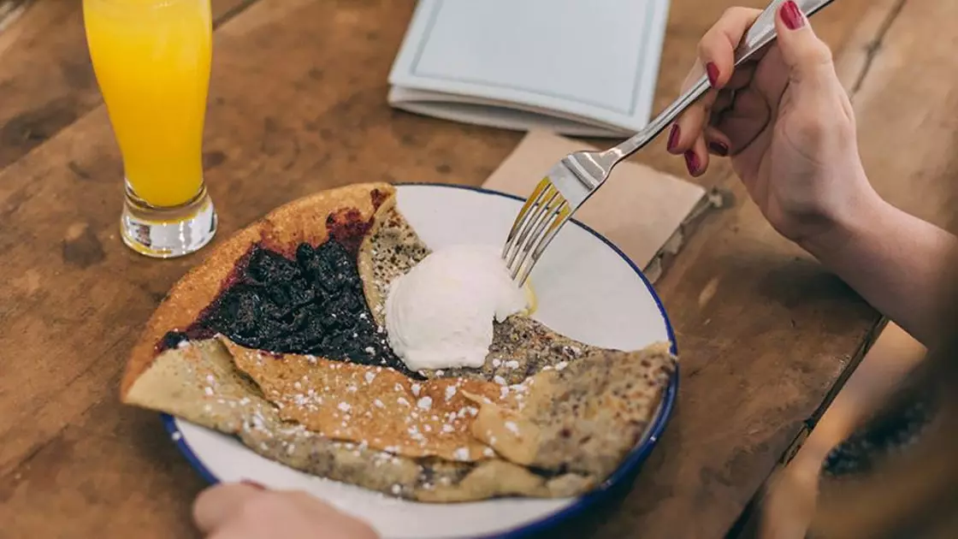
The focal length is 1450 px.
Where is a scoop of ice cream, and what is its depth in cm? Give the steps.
Pixel: (452, 307)
Endpoints: (393, 349), (505, 264)
Apparent size = √((505 − 393)² + (349 − 264)²) = 141 px
Physical size ≈ 6.3 cm
Distance = focal length × physical size ÷ apparent size = 1450 × 6.3 ÷ 141 = 64.8 cm
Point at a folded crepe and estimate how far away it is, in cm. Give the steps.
Pixel: (369, 391)
Endpoints: (159, 307), (638, 437)
Apparent size = √((638 − 159)² + (437 − 307)²) = 496 px
Physical size ≈ 20.8 cm
Distance = focal length × physical size ÷ apparent size = 1450 × 20.8 ÷ 496 = 60.8 cm
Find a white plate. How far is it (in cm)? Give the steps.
Pixel: (565, 307)
Endpoints: (209, 480), (630, 261)
Apparent size = √((630 − 209)² + (480 − 261)²) = 475 px
Physical size ≈ 21.6 cm
Distance = focal length × physical size ÷ apparent size = 1450 × 21.6 ÷ 475 = 65.9 cm
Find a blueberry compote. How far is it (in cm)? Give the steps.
Pixel: (298, 308)
Endpoints: (166, 334), (421, 377)
Apparent size = √((421 − 166)² + (377 − 334)²) = 259 px
Physical size ≈ 11.6 cm
Distance = focal length × physical size ÷ apparent size = 1450 × 11.6 ÷ 259 = 64.9 cm
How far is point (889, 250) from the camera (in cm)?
69.6
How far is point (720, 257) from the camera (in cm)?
74.6
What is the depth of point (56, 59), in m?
0.849
